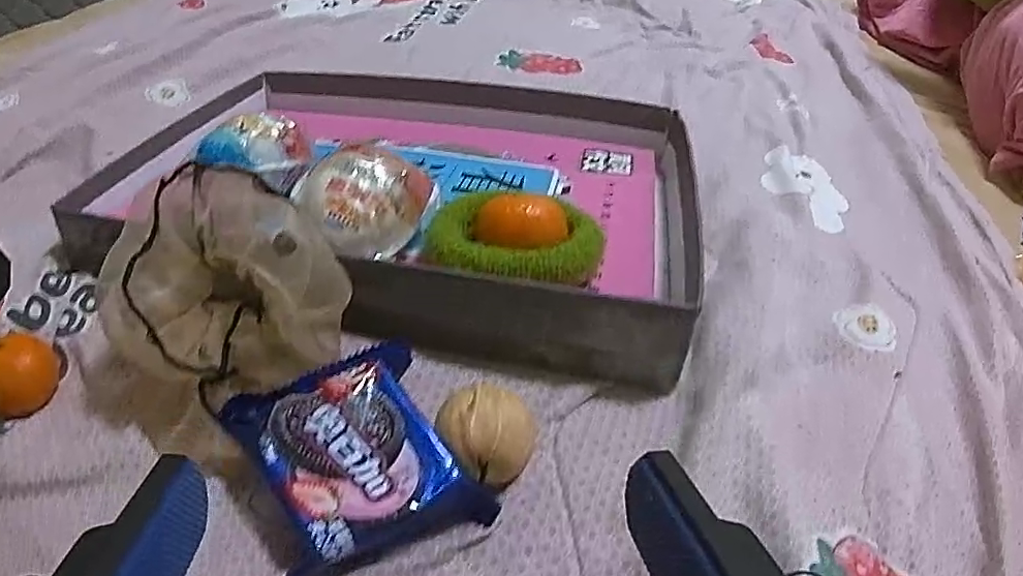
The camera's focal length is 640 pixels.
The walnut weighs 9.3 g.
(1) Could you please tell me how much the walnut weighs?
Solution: The walnut weighs 9.3 g.
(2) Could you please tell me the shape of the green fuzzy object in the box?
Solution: A ring, like a doughnut
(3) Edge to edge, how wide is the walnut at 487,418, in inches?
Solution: 1.3
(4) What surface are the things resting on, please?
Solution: A pink patterned cloth
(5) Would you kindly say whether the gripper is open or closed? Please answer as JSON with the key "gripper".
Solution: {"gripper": "open"}
